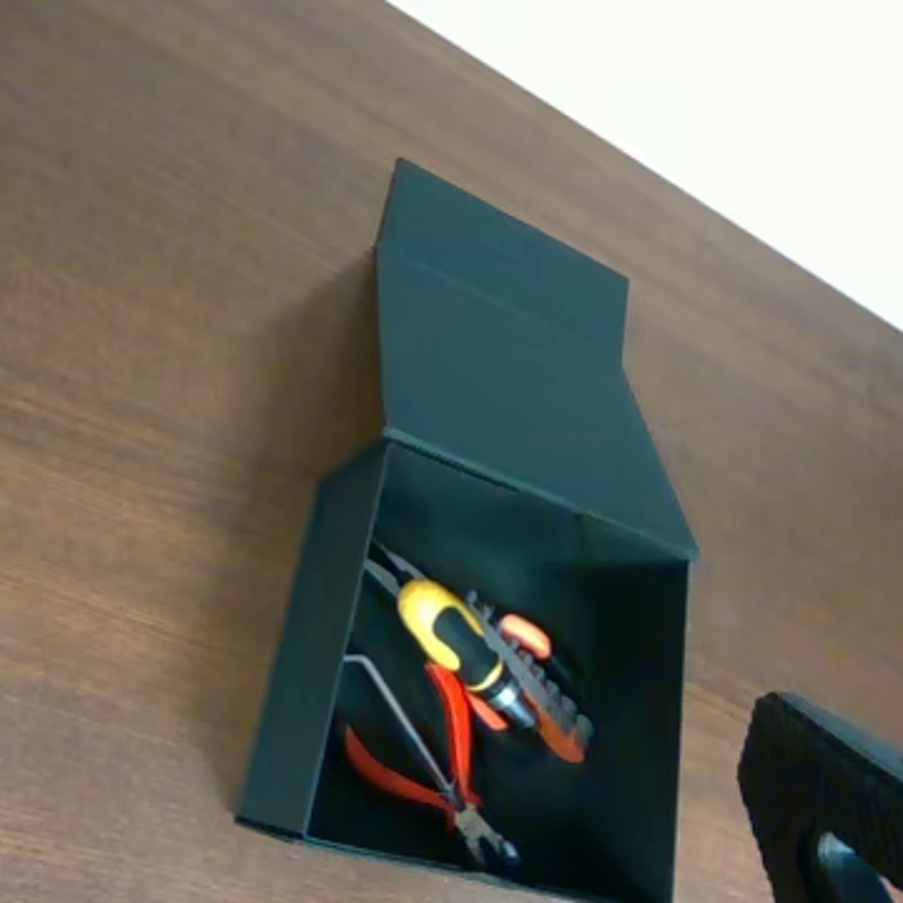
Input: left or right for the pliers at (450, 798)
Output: right
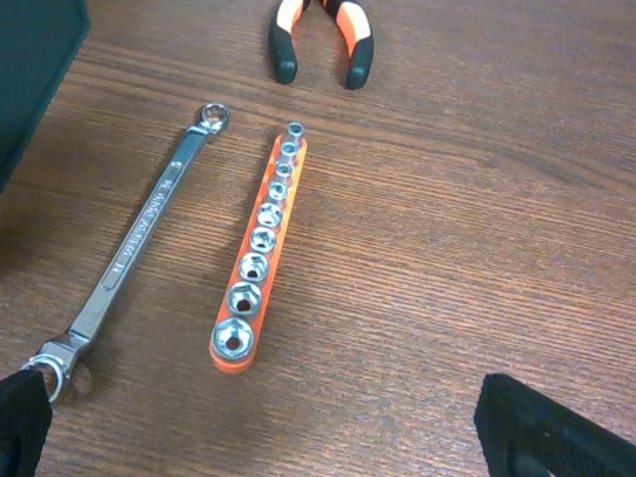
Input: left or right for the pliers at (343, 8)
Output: right
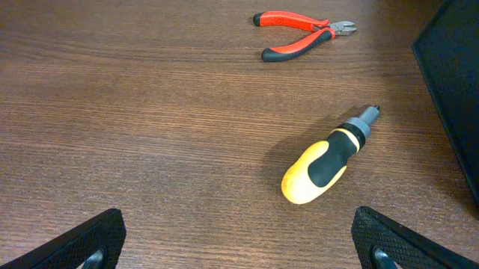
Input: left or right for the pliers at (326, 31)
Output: right
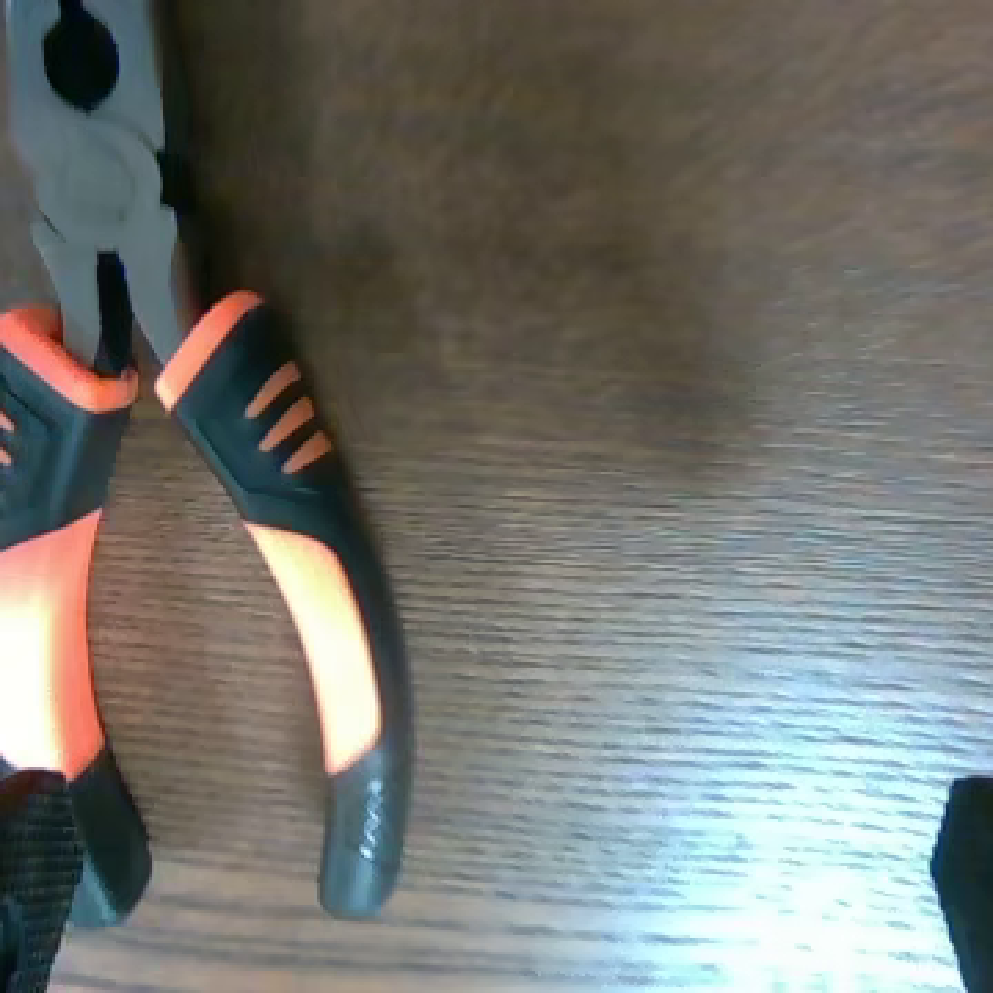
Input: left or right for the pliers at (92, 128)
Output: left
